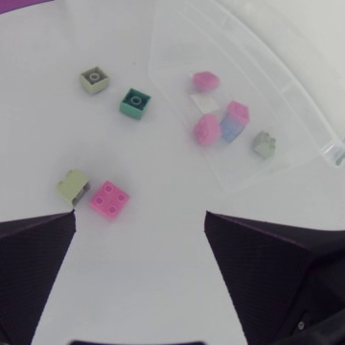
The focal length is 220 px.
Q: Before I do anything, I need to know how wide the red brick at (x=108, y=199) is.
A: 3.1 cm.
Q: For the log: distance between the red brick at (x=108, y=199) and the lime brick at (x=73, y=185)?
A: 4.0 cm.
